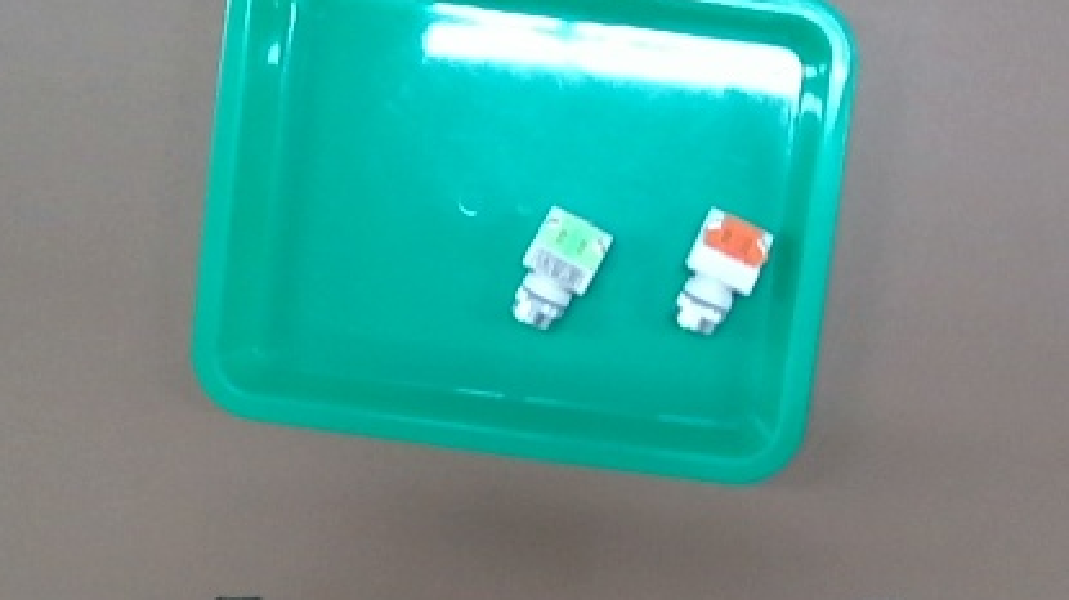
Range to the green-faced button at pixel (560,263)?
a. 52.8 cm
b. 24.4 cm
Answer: a. 52.8 cm
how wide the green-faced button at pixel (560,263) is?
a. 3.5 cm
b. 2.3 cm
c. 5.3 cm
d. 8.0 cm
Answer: a. 3.5 cm
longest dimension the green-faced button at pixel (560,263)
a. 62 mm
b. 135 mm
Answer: a. 62 mm
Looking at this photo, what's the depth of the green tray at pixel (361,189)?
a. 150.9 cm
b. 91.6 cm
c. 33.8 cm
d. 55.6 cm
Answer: d. 55.6 cm
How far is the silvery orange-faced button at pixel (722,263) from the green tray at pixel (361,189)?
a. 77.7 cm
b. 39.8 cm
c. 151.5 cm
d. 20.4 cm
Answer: d. 20.4 cm
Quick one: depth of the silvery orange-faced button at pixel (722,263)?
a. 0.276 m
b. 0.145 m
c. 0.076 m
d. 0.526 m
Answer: d. 0.526 m
